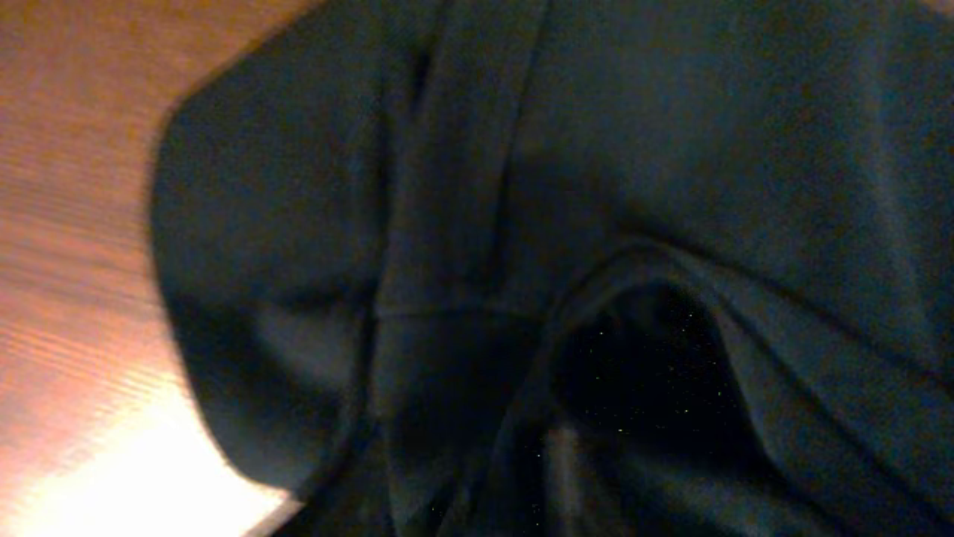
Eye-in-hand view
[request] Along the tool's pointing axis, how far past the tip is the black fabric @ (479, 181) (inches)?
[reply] About 1.7 in
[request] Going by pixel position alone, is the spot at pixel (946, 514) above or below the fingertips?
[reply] Below
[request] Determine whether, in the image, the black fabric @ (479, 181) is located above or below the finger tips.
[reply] Above
